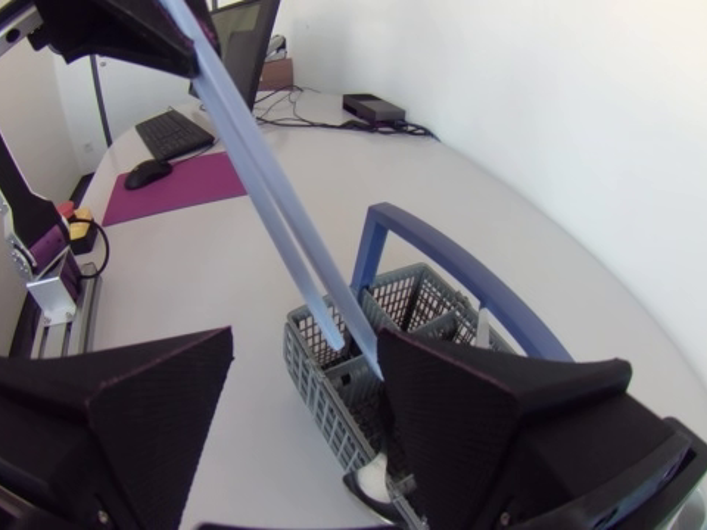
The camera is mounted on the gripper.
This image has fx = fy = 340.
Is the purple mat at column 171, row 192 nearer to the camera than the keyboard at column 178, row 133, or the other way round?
the purple mat
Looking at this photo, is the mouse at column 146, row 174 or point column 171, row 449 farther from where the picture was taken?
the mouse at column 146, row 174
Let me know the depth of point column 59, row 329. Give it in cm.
about 29.4 cm
